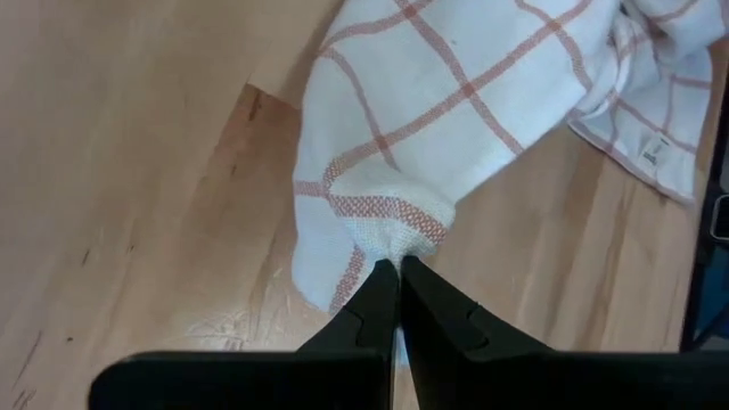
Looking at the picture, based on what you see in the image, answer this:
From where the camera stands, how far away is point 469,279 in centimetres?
24.1

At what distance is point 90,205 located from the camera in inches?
6.42

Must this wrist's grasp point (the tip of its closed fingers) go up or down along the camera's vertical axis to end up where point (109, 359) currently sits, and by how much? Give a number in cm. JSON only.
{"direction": "down", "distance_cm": 4.9}

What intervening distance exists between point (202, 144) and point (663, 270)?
379mm

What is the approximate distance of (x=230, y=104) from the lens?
0.187 metres

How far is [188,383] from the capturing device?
0.034 m

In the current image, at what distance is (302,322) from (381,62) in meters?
0.146

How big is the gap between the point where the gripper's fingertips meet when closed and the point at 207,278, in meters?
0.114

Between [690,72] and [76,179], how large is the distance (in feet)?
1.582

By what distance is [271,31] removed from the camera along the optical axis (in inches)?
7.74

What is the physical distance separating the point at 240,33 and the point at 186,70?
3.4 cm

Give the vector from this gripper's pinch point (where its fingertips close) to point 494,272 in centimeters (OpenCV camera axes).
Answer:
(7.6, 2.5, 13.9)

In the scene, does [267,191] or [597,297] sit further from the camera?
[597,297]

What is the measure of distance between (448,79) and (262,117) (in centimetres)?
10.2

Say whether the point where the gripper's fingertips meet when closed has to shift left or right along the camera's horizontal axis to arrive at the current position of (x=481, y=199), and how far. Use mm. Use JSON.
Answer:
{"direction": "right", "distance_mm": 66}

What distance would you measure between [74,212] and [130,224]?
0.87 inches

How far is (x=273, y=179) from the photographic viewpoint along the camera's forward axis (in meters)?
0.194

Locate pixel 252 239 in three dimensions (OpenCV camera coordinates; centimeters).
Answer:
(-5.9, 1.6, 18.9)

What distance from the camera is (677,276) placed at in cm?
32.7

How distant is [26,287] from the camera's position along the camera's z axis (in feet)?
0.504

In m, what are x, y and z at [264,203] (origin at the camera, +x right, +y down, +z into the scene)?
(-0.053, -0.003, 0.192)

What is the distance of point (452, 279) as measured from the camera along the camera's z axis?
0.236 metres

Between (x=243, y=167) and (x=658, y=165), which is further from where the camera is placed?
(x=658, y=165)

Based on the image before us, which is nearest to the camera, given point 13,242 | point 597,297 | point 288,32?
point 13,242

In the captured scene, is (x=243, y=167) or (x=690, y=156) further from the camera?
(x=690, y=156)

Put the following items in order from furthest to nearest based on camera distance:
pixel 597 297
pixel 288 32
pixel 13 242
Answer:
pixel 597 297 > pixel 288 32 > pixel 13 242

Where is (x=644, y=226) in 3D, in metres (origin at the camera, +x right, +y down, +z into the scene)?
(0.237, 0.015, 0.312)
